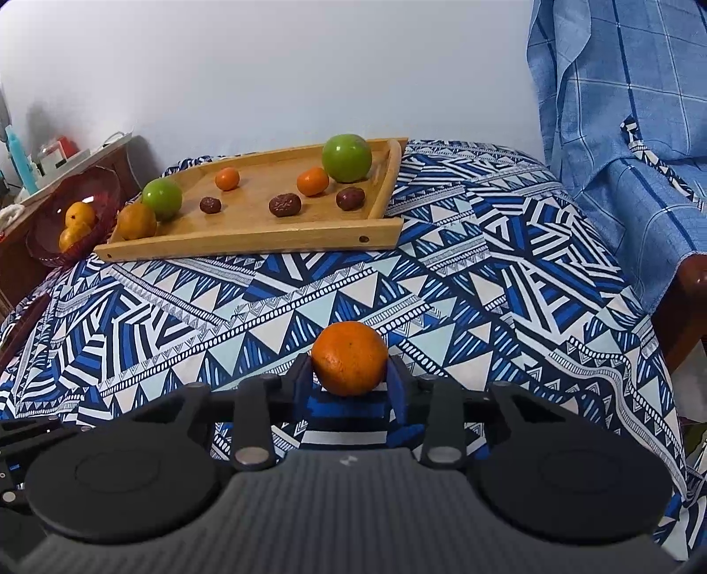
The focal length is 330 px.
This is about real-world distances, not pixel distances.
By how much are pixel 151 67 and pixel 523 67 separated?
0.803 metres

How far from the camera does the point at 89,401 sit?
0.194m

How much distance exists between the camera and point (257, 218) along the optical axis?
33.2cm

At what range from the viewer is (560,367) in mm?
171

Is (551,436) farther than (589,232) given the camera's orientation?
No

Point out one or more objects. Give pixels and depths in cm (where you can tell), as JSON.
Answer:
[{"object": "blue checked cloth", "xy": [618, 111]}, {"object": "red basket", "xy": [95, 190], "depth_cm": 46.4}, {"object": "orange", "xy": [349, 356], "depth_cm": 13.4}]

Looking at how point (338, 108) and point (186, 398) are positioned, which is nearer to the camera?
point (186, 398)

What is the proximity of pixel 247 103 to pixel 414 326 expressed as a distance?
0.619 meters

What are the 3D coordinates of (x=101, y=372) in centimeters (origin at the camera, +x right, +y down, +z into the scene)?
(-20.9, 7.8, 21.4)

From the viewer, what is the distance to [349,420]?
16.8 cm

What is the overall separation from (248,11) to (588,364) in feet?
2.432

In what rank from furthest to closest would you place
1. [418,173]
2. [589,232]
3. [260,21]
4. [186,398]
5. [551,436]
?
[260,21] → [418,173] → [589,232] → [186,398] → [551,436]

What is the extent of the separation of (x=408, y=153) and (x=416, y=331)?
13.81 inches

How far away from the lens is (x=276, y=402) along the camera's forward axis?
3.62 inches

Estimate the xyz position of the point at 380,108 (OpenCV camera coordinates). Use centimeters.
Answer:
(6.0, -32.9, 56.7)

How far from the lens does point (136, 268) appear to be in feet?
1.048

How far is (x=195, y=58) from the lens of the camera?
53.8cm

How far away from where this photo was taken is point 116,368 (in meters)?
0.215
